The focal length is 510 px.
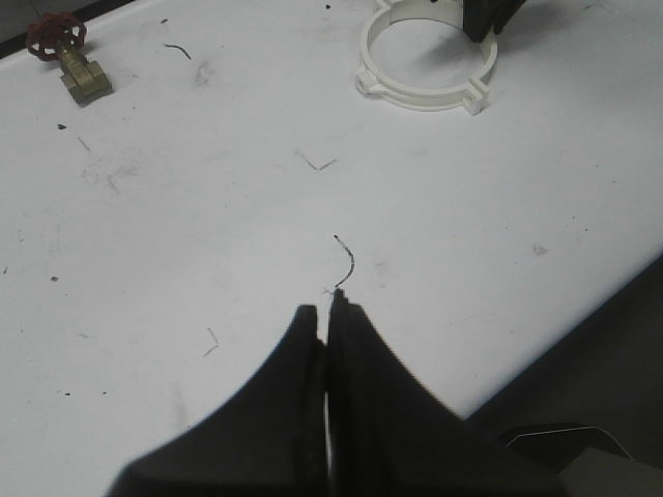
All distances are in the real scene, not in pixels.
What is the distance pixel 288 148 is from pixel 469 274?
178 millimetres

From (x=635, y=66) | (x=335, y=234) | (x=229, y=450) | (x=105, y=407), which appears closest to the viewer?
(x=229, y=450)

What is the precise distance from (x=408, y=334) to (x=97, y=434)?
206 millimetres

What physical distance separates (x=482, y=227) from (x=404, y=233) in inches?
2.31

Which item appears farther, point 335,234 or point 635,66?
point 635,66

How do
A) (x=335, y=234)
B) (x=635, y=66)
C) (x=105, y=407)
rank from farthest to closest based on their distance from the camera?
(x=635, y=66)
(x=335, y=234)
(x=105, y=407)

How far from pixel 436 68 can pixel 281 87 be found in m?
0.142

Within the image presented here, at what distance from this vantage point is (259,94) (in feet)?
1.485

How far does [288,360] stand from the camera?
3.67 inches

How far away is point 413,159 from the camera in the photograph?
1.360 ft

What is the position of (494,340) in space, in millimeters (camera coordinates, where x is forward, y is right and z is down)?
(341, 108, 77)

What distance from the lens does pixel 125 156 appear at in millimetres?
422

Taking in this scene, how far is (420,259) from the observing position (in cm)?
37.1

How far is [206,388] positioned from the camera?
0.330 metres

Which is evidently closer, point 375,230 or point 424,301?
point 424,301

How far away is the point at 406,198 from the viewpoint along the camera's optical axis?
397 millimetres

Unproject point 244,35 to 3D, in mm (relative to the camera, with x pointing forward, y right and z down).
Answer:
(488, -83, -182)

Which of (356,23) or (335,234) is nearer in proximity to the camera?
(335,234)

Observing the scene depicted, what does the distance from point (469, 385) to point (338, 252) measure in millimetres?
128

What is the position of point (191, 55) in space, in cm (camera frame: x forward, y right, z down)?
(47.7, -13.2, -15.9)

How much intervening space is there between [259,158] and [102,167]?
12.8 cm

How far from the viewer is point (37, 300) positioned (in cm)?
36.2

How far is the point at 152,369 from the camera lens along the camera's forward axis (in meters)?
0.337
